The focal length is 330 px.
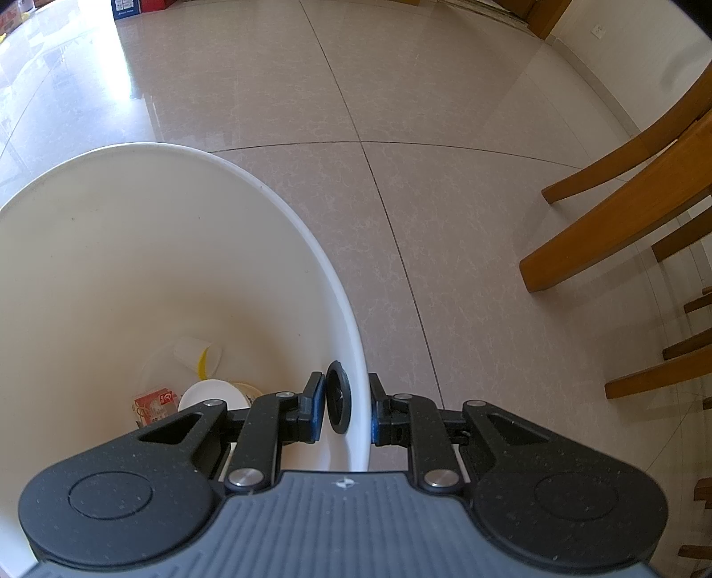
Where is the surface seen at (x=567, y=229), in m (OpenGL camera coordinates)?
(0.310, 0.108, -0.391)

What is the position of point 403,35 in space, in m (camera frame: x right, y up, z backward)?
(0.149, 0.776, -0.706)

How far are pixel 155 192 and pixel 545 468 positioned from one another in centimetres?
18.0

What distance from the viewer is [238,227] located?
0.14 m

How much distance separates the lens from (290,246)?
0.12 meters

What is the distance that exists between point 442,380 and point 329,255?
0.22m

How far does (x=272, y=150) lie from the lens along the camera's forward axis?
1.503 ft

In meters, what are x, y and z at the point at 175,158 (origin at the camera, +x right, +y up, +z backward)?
(-0.077, 0.064, -0.119)

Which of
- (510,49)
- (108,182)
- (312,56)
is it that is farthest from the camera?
(510,49)

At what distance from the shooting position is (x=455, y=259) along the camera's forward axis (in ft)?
1.53

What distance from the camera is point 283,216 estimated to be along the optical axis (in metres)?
0.12

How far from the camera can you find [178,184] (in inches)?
5.14

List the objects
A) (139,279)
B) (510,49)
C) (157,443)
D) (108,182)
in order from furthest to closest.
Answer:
(510,49), (139,279), (108,182), (157,443)

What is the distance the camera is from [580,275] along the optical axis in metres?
0.54

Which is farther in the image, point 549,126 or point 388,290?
point 549,126

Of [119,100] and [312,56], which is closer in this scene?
[119,100]

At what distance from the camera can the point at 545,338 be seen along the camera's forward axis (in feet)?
1.52

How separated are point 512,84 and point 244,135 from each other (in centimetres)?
83.7

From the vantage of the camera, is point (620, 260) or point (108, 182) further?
point (620, 260)

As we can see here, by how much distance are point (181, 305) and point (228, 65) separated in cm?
61.2

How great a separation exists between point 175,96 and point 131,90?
4.96 inches

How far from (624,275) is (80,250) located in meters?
0.94

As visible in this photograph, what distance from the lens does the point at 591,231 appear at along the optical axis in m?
0.34
